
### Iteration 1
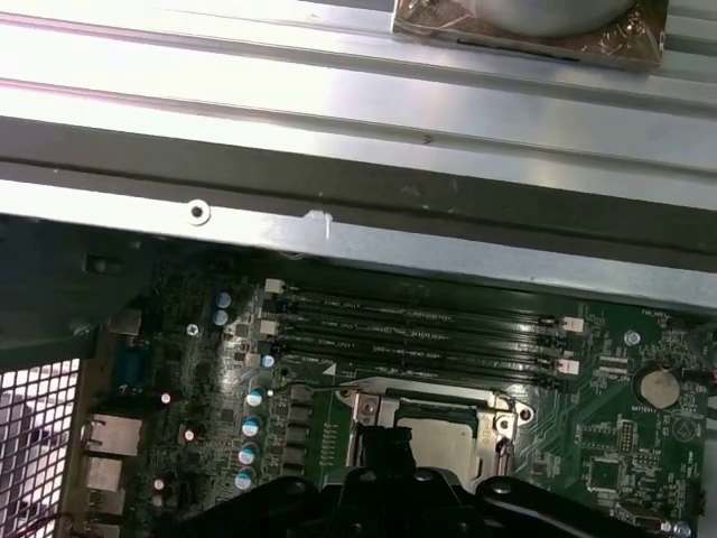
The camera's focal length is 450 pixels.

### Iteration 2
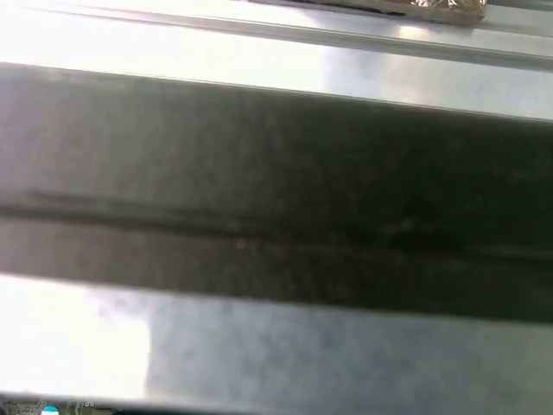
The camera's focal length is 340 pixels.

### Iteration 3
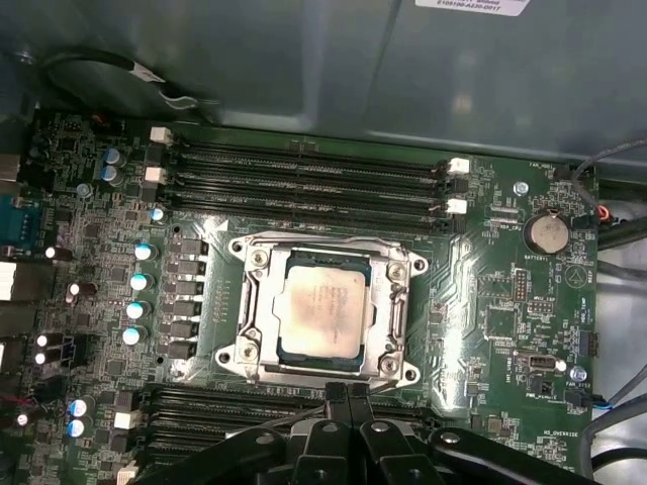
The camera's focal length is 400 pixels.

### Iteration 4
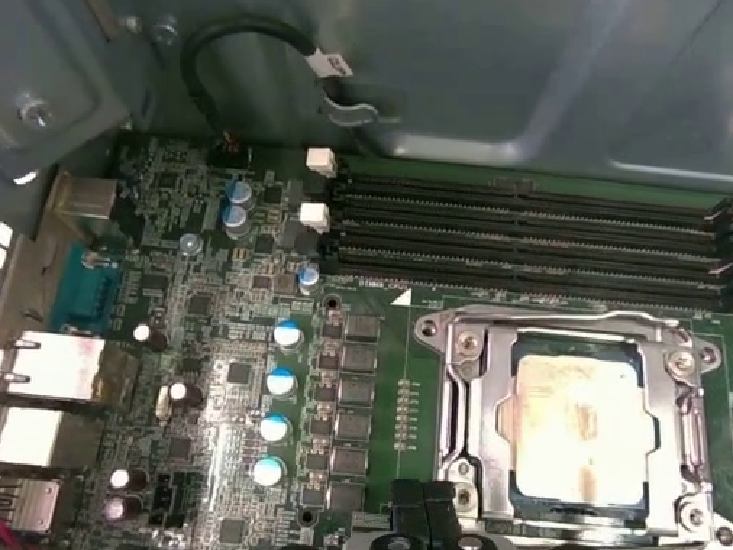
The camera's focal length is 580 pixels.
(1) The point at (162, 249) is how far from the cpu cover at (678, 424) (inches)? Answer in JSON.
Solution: {"answer_in": 6.9}
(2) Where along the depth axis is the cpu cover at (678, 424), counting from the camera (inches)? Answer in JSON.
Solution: {"answer_in": 6.8}
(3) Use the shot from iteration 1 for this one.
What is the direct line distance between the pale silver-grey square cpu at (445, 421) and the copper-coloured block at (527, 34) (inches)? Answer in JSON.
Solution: {"answer_in": 8.8}
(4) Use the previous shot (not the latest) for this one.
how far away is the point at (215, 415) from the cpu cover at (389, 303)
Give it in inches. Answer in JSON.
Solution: {"answer_in": 4.0}
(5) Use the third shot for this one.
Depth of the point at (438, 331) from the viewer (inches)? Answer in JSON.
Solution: {"answer_in": 8.1}
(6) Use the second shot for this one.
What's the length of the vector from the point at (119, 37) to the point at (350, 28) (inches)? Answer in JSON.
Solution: {"answer_in": 5.4}
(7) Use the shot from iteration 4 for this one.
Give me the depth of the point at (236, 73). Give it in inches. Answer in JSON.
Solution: {"answer_in": 6.9}
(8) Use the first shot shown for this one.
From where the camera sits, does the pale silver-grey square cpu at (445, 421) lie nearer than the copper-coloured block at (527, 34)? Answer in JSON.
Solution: {"answer": true}
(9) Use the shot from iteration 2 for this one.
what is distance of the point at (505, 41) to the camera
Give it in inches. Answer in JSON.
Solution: {"answer_in": 8.1}
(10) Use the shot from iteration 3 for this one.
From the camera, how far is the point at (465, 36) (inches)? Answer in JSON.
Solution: {"answer_in": 4.9}
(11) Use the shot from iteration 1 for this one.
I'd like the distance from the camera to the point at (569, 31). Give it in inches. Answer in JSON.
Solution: {"answer_in": 10.0}
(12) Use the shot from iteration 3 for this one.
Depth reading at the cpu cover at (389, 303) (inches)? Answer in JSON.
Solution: {"answer_in": 7.9}
